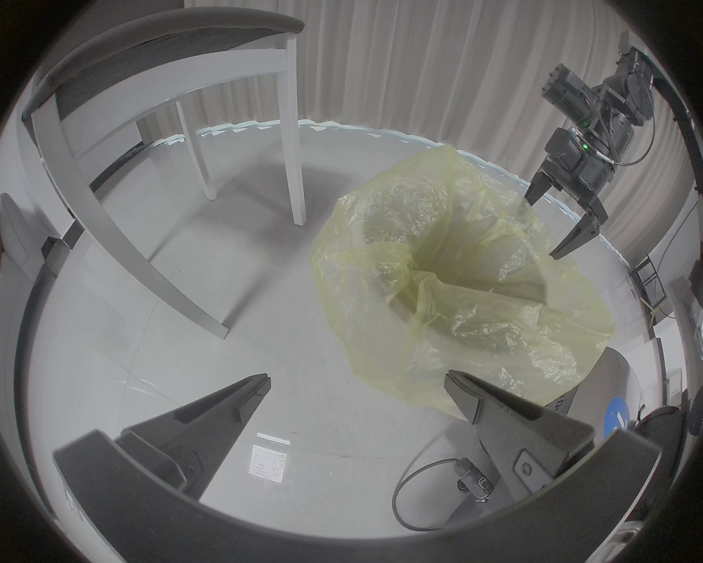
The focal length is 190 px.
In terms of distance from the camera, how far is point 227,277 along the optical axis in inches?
15.26

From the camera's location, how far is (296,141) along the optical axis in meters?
0.322

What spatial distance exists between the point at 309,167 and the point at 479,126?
115.2cm

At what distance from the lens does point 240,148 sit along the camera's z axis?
0.792 metres

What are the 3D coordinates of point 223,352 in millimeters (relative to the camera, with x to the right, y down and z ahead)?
(-242, 131, 304)

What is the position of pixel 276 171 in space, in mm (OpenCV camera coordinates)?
(-297, -435, 650)

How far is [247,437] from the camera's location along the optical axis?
23.5 cm

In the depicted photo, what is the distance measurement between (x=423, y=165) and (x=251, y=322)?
15.04 inches

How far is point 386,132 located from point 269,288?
4.119 ft

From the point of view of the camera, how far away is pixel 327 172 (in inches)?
26.44

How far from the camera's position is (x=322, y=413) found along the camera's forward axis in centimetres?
27.5

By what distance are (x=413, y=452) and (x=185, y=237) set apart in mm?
755

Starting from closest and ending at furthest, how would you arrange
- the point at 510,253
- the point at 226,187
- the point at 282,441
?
the point at 510,253
the point at 282,441
the point at 226,187

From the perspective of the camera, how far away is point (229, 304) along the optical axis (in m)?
0.356

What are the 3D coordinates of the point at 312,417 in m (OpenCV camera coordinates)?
(-0.065, 0.220, 0.270)

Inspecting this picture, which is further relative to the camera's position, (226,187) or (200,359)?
(226,187)

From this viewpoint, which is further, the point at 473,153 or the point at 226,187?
the point at 473,153

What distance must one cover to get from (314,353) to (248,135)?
1.353 m

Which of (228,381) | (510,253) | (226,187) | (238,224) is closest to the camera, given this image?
(510,253)

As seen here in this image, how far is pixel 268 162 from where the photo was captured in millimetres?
693

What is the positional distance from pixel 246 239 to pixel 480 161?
1.524 metres

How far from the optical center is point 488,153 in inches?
38.94

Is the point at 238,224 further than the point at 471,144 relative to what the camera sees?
No
